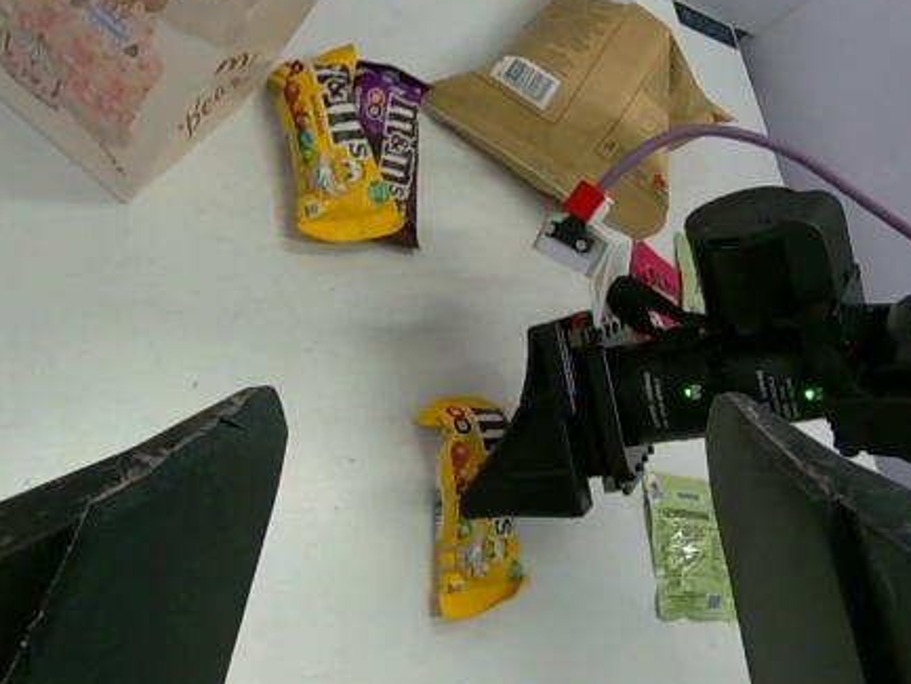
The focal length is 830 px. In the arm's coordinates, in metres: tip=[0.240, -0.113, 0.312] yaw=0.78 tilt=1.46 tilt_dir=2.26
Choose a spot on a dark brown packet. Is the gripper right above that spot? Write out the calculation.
Dark brown packet: pixel (390, 95)
Going straight down, the gripper lands at: (66, 629)
Error right in the image ≈ 0.097 m
Error up in the image ≈ 0.344 m
Image right, in the arm's axes = (cos(yaw), sin(yaw)) = (cos(0.78), sin(0.78)) = (0.711, 0.703)
Image up, in the arm's axes = (-sin(yaw), cos(yaw)) = (-0.703, 0.711)
Move = error right · image right + error up · image up = 0.097 · (0.711, 0.703) + 0.344 · (-0.703, 0.711) = (-0.173, 0.313) m
New position = tip + move = (0.240, -0.113) + (-0.173, 0.313) = (0.067, 0.200) m
Length of the move = √((-0.173)² + 0.313²) = 0.358 m
Lined up (within 0.02 m)? 0.358 ≥ 0.02, so no
